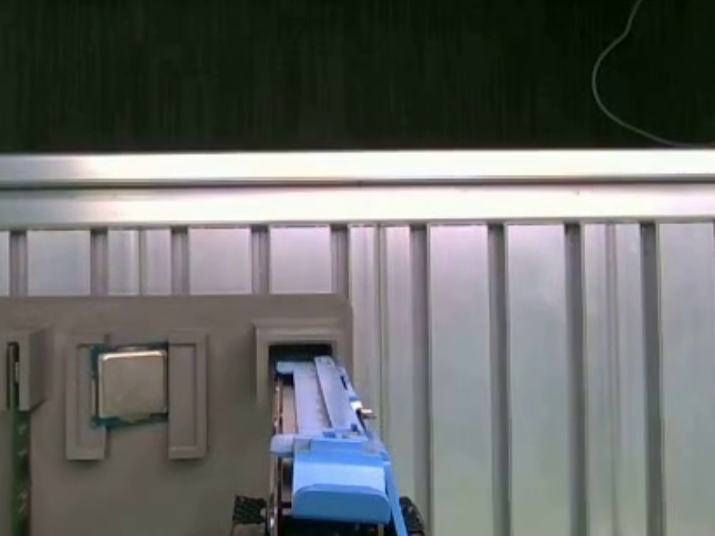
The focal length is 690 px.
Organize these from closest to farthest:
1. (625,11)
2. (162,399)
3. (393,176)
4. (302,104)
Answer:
(162,399) < (393,176) < (302,104) < (625,11)

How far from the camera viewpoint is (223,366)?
1.076 feet

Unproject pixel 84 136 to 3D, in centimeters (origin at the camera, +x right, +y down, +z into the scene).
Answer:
(-44.3, -21.4, 106.7)

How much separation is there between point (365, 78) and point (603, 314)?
85.3cm

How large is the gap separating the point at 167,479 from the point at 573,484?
202 mm

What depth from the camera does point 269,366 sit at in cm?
31.9

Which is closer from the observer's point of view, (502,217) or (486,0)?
(502,217)

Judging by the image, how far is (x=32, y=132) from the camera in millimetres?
1055

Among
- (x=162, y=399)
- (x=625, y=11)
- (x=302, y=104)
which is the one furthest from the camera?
(x=625, y=11)

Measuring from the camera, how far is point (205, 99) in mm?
1097

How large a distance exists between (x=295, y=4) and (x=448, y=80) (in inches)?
11.28

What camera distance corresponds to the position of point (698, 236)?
369 mm

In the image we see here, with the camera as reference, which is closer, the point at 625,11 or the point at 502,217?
the point at 502,217

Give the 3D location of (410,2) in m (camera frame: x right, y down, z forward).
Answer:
(0.089, -0.449, 1.151)

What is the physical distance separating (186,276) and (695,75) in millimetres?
1176

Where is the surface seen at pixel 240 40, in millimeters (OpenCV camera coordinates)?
(-194, -376, 1106)

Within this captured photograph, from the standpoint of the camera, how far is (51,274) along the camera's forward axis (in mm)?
323

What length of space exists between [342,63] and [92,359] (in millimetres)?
913

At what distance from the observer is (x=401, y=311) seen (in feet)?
1.143

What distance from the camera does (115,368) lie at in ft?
1.017

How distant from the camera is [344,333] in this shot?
338 millimetres

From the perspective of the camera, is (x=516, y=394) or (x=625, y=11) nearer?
(x=516, y=394)

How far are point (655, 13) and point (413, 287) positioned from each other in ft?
3.619
